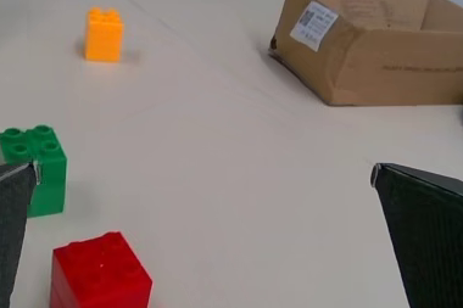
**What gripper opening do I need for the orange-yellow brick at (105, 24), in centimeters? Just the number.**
3.2

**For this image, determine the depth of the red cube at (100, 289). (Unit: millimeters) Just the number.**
186

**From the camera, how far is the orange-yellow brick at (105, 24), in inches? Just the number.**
16.8

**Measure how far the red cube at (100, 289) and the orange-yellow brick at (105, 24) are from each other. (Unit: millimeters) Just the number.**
293

